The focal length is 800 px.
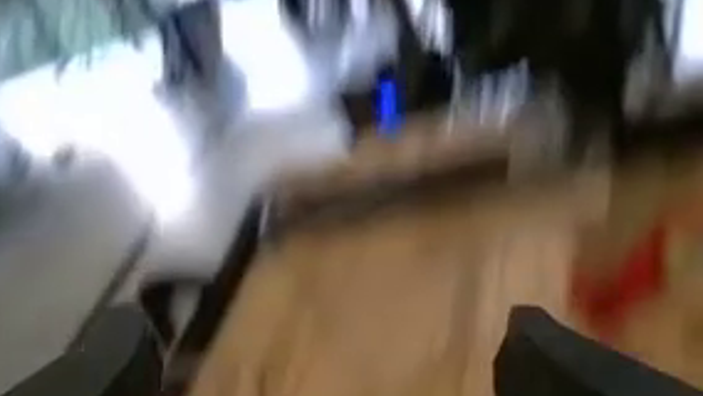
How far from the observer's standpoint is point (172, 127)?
13.647ft

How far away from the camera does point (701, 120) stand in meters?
0.744

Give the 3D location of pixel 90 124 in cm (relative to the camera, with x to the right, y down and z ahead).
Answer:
(-139.8, -39.0, 414.3)

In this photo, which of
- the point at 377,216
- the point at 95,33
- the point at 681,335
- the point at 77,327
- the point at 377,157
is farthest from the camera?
the point at 95,33

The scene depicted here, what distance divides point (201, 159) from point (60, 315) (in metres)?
1.131

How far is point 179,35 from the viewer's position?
406.4 centimetres

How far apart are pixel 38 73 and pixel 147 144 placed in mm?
673

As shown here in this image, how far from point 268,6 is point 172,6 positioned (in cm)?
49.2

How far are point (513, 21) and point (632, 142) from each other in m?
0.210

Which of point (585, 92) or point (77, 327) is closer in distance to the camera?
point (585, 92)

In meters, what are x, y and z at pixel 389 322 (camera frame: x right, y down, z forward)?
(0.029, 0.104, 0.676)

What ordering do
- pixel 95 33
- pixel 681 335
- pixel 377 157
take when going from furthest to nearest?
pixel 95 33, pixel 377 157, pixel 681 335

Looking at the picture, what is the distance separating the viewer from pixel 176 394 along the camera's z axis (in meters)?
0.684

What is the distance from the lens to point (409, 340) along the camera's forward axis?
0.644 metres

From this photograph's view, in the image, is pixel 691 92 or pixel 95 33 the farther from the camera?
pixel 95 33

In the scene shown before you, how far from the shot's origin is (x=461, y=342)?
623 mm

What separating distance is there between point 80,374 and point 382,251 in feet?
2.294

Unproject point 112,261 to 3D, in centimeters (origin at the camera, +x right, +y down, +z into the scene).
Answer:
(-91.1, 23.9, 295.2)

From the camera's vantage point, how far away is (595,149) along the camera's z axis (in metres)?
0.768

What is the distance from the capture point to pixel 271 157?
3337mm

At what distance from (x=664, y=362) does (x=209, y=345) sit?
1.279ft

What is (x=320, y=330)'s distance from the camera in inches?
27.54
